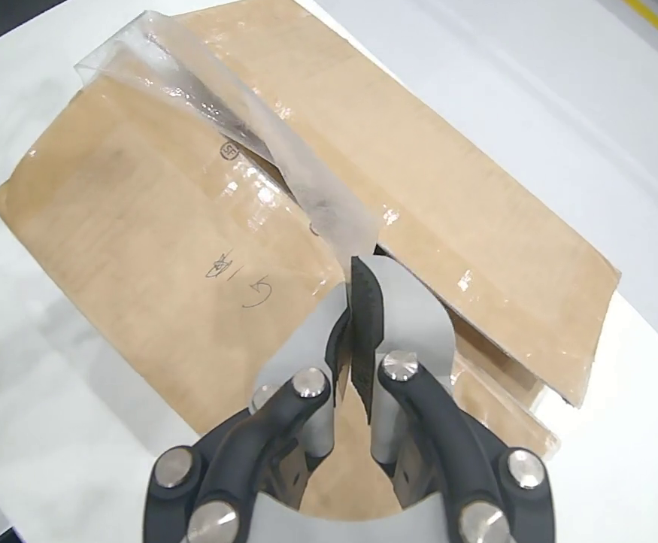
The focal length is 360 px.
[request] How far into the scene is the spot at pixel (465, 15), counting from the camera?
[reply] 128.7 cm
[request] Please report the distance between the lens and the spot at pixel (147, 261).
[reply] 20.1 cm
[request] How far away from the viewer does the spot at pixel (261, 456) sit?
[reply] 7.1 cm
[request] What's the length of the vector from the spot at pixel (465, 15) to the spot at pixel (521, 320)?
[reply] 154.2 cm
